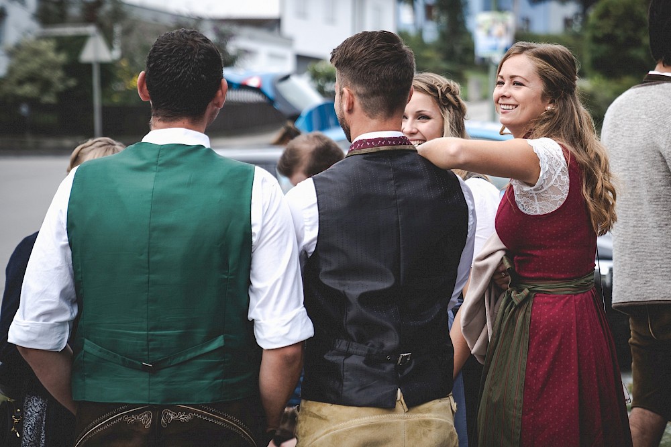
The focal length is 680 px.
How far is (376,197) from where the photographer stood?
6.86 ft

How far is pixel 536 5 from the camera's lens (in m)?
50.3

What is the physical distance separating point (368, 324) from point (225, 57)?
2298cm

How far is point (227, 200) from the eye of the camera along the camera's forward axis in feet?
6.57

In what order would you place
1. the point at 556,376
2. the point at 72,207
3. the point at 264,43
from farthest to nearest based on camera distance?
the point at 264,43 → the point at 556,376 → the point at 72,207

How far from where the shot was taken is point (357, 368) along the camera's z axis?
2.04 m

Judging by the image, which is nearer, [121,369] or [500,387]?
[121,369]

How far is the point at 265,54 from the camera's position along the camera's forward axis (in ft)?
102

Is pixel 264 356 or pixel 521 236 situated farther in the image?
pixel 521 236

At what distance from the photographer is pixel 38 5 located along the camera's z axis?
25.3 meters

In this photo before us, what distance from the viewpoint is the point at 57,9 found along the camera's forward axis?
83.2 ft

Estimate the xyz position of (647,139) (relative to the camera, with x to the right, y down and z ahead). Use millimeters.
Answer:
(1401, -378, 3049)

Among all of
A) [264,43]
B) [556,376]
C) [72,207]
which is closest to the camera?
[72,207]

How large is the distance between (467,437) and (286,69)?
101ft

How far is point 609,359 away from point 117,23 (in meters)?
24.7

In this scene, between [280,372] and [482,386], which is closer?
[280,372]

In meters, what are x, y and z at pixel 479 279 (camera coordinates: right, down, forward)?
(0.57, 0.22, 2.67)

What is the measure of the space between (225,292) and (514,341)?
111 cm

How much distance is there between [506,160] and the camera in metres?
2.25

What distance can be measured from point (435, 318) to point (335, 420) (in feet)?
1.47

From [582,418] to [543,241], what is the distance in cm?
65

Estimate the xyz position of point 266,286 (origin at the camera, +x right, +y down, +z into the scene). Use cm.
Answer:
(-21, 19, 204)

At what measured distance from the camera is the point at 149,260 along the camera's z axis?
77.7 inches
